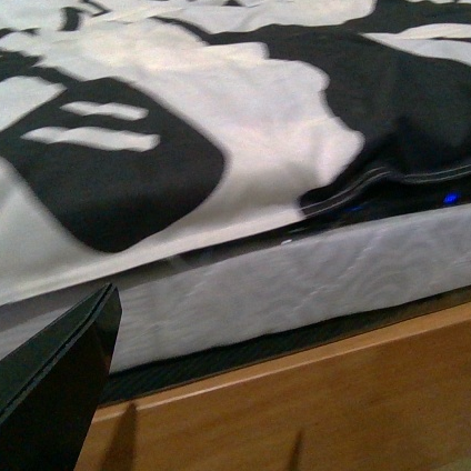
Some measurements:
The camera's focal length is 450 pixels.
<question>I need to line up with the wooden bed rail at column 322, row 381. How far sideways? (Unit: millimetres) Tell me briefly.</question>
<answer>Estimate: 24 mm to the right.</answer>
<question>41 mm forward along the gripper axis — would that still leave it short of the wooden bed rail at column 322, row 381?</question>
<answer>Yes.</answer>
